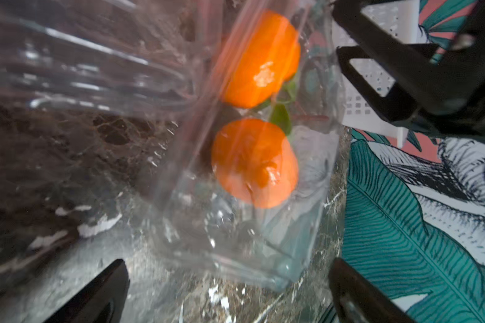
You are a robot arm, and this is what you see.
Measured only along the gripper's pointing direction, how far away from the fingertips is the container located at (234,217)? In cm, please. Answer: Approx. 8.9 centimeters.
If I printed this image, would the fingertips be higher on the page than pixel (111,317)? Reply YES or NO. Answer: YES.
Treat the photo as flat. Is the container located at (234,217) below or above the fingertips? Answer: Above.
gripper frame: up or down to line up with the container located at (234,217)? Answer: Down.
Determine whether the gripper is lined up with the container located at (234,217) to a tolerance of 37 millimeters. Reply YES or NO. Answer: NO.
